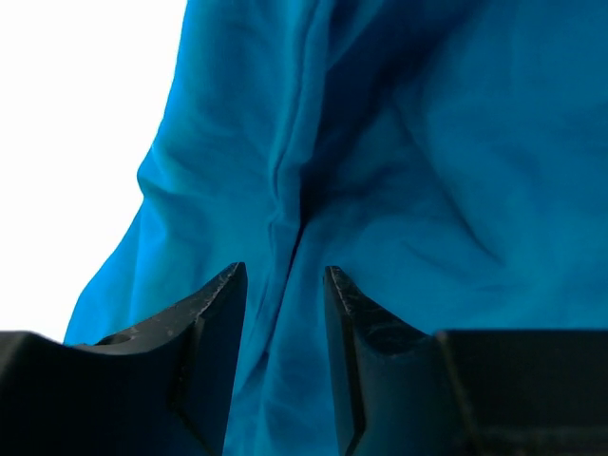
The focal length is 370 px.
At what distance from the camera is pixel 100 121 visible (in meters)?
0.211

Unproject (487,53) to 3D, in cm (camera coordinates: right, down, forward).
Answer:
(6.6, -6.2, 12.8)

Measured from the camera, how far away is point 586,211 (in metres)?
0.129

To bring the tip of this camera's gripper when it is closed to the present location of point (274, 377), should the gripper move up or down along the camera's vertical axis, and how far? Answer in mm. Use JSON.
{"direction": "down", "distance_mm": 52}

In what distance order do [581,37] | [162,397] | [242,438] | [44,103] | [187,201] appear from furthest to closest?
[44,103], [242,438], [187,201], [581,37], [162,397]

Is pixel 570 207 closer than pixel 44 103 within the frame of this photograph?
Yes

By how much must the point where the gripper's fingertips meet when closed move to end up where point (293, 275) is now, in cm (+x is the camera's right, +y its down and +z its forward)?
(0.4, 0.3, 1.7)

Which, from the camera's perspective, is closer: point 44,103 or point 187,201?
point 187,201

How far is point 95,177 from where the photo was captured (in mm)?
219

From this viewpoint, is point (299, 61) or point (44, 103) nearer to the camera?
point (299, 61)

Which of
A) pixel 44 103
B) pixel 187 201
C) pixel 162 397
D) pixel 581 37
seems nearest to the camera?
pixel 162 397

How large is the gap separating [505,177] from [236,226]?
0.361 ft

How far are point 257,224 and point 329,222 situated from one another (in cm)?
3.1

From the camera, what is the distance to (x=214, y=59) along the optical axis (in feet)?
0.448

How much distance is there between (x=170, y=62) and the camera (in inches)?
7.64

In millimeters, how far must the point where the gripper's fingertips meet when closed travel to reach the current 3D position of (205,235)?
45

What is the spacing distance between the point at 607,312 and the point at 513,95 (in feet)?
0.278

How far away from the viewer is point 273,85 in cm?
13.8

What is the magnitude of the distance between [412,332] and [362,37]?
10.0 cm

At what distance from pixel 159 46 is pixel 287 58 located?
10.3 cm

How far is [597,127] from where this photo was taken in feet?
0.403

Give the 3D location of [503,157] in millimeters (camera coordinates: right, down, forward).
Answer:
(75, -27, 134)

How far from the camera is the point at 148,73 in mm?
199

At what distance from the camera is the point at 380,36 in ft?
0.422

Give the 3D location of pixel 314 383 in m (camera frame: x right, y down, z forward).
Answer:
(0.008, 0.071, 0.174)

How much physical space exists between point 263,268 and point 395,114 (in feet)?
0.280

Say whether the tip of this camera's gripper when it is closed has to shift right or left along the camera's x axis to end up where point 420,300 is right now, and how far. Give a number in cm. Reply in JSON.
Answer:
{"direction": "right", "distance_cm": 5.6}
